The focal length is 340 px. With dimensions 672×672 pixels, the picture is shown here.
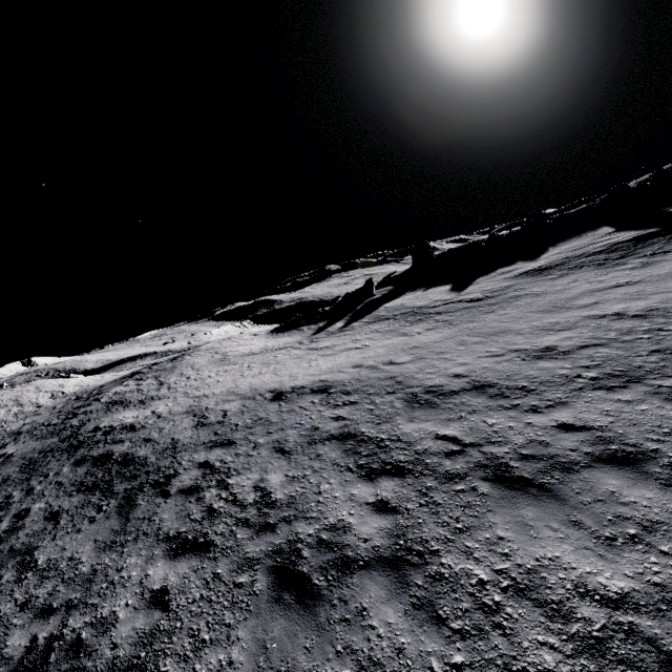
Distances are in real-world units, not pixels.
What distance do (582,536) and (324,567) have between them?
3.79m

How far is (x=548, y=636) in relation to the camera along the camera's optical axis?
373 centimetres

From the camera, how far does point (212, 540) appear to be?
6719mm

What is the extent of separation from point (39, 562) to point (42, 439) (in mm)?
11556

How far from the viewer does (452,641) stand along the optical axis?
397 cm

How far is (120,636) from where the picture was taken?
5258 mm

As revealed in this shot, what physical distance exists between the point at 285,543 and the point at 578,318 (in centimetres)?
1307

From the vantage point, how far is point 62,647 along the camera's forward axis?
5348 mm

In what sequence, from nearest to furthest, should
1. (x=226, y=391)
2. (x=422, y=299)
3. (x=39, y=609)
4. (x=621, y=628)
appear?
1. (x=621, y=628)
2. (x=39, y=609)
3. (x=226, y=391)
4. (x=422, y=299)

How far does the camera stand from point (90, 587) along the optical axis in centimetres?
638

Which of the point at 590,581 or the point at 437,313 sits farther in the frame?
the point at 437,313

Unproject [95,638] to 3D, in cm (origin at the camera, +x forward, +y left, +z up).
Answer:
(534, 383, -481)

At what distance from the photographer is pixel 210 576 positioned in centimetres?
589

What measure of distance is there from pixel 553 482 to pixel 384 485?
297 centimetres

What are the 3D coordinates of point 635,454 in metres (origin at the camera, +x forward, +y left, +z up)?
(5.67, -5.06, -1.99)

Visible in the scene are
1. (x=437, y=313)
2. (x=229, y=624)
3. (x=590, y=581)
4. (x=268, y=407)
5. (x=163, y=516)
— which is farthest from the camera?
(x=437, y=313)

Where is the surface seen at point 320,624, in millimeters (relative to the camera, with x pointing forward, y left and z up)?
(4602, 209, -3947)

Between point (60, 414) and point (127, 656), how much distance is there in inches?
841

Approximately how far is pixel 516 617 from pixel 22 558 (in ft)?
33.7

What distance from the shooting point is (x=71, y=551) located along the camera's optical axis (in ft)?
24.7

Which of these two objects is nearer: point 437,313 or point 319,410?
point 319,410

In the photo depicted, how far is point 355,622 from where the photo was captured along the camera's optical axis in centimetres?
449

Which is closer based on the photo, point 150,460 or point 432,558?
point 432,558
